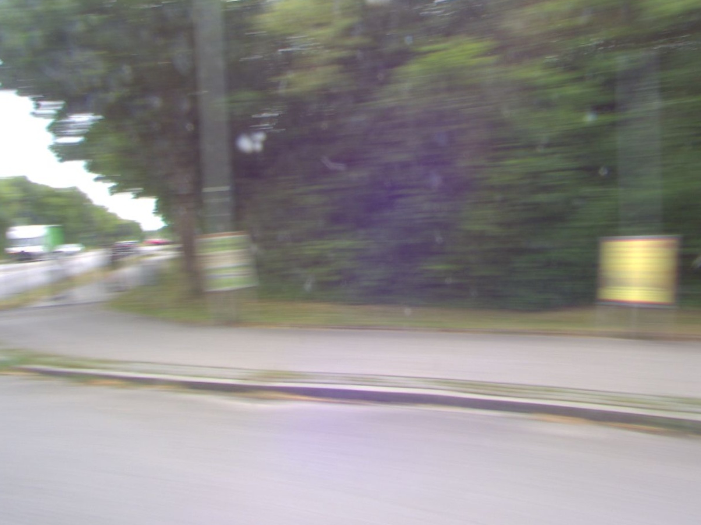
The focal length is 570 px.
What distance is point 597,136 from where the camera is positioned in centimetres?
991

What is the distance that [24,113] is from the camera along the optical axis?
1481 centimetres

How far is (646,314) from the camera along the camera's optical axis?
265 inches

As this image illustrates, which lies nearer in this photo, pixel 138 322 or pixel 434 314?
pixel 434 314

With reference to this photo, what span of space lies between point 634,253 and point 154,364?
238 inches

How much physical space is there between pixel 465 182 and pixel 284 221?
4742 mm

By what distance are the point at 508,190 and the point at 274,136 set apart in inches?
252

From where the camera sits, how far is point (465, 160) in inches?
359

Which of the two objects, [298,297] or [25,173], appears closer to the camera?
[298,297]

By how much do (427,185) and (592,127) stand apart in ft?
9.09

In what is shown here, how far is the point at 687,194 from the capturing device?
24.9 ft

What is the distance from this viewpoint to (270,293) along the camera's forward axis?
1245cm

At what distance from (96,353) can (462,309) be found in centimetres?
556

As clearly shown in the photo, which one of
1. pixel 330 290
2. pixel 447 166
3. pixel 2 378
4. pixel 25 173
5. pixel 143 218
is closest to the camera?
pixel 2 378

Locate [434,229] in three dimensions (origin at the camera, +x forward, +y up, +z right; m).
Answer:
(9.47, 0.53, 1.41)

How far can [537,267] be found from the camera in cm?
860

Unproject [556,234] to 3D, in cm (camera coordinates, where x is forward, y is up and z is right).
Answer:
(852, 42, 315)

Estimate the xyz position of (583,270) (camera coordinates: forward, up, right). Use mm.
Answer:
(8470, -122, 3553)

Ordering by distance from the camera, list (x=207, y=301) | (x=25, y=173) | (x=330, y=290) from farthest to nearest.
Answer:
(x=25, y=173)
(x=207, y=301)
(x=330, y=290)

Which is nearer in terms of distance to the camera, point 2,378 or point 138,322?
point 2,378

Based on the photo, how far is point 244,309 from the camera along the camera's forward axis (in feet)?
38.4

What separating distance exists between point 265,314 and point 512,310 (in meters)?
4.55

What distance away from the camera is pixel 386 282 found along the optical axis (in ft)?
34.6
